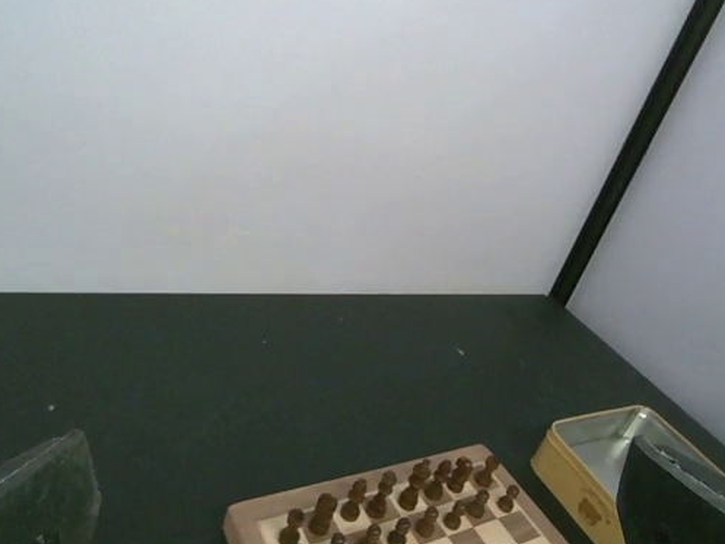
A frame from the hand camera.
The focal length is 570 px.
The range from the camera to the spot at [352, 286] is 90.7 cm.
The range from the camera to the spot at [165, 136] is 66.7 cm.
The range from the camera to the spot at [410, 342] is 80.1 cm.
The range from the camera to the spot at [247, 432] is 57.4 cm.
